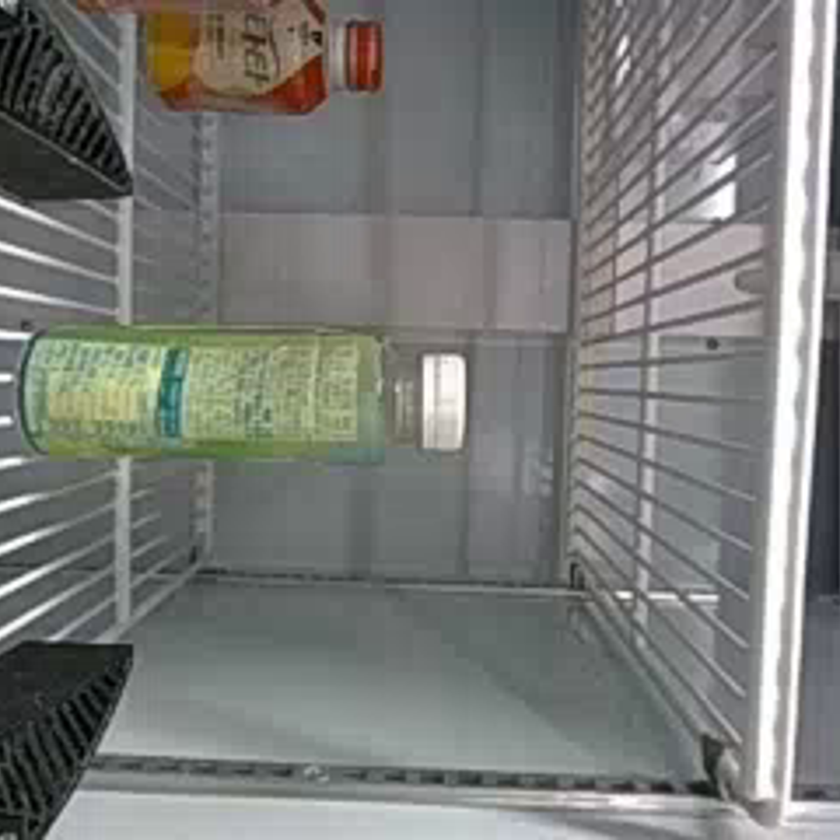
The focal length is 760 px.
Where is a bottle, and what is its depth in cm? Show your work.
Location: (246, 61)
Edges: (148, 57), (383, 57)
Span in the image = 383 - 148 = 235 px
Physical span ≈ 12.7 cm
Depth = focal length * physical span / span in the image = 760 * 12.7 / 235 = 41.1 cm
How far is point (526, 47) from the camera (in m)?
0.57
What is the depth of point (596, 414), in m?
0.51
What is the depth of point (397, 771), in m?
0.29
